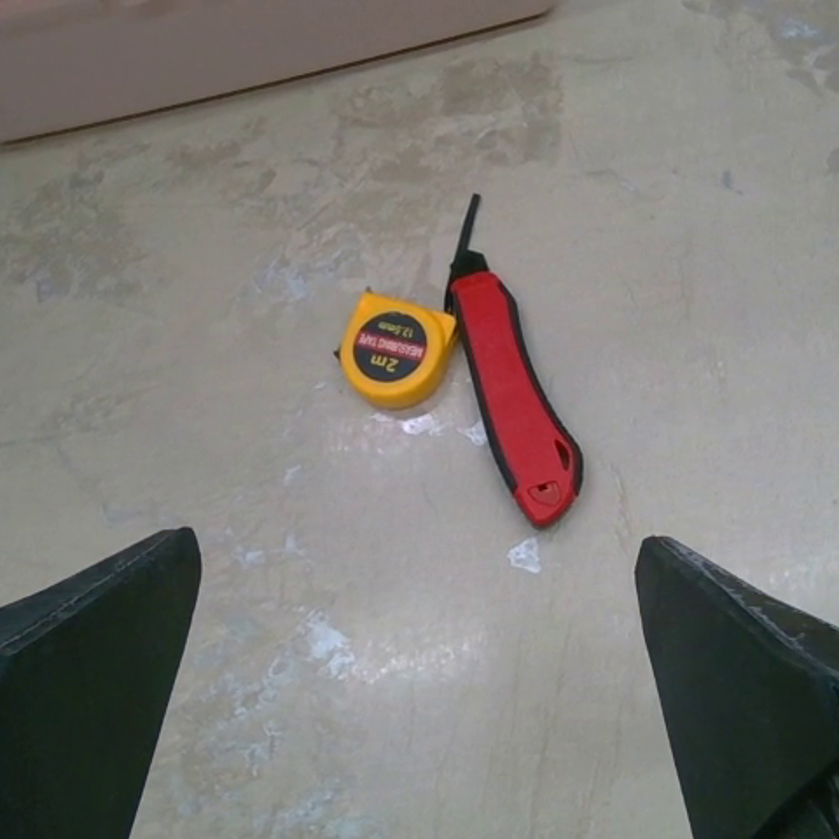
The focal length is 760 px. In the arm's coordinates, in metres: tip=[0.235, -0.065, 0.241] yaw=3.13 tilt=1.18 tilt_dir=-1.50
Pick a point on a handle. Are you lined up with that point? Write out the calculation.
Handle: pixel (533, 446)
Going straight down, the gripper lands at: (527, 631)
Error right in the picture ≈ 0.008 m
Error up in the picture ≈ 0.086 m
Picture right, in the arm's axes = (cos(yaw), sin(yaw)) = (cos(3.13), sin(3.13)) = (-1.000, 0.012)
Picture up, in the arm's axes = (-sin(yaw), cos(yaw)) = (-0.012, -1.000)
Move = error right × picture right + error up × picture up = 0.008 × (-1.000, 0.012) + 0.086 × (-0.012, -1.000) = (-0.009, -0.086) m
Target = tip + move = (0.235, -0.065) + (-0.009, -0.086) = (0.226, -0.151) m
Length of the move = √((-0.009)² + (-0.086)²) = 0.086 m
Lined up (within 0.02 m)? 0.086 ≥ 0.02, so no
